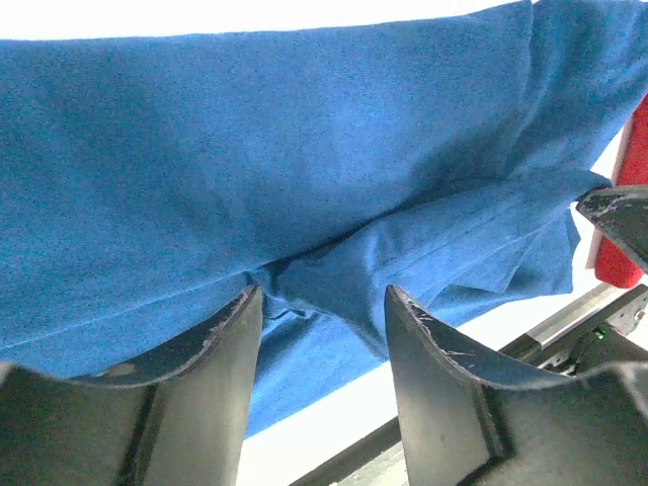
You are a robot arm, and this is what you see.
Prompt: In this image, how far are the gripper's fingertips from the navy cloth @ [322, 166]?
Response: 0.052 metres

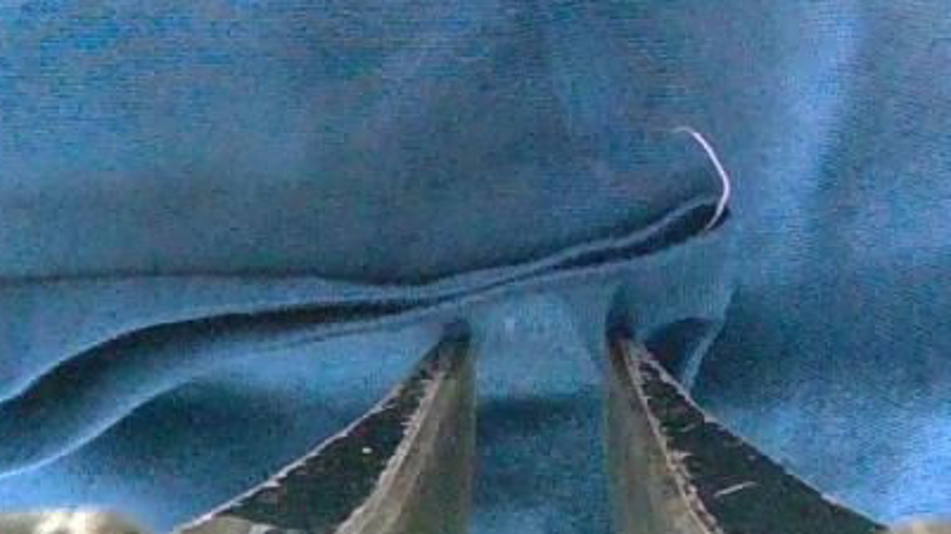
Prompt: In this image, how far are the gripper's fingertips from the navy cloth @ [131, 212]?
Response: 0.066 metres

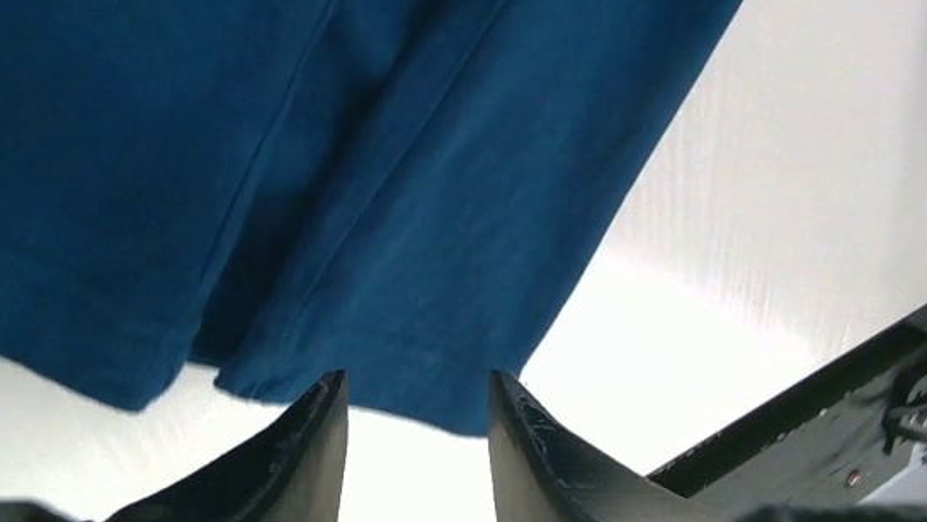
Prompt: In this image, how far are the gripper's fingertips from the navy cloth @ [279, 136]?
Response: 0.066 metres

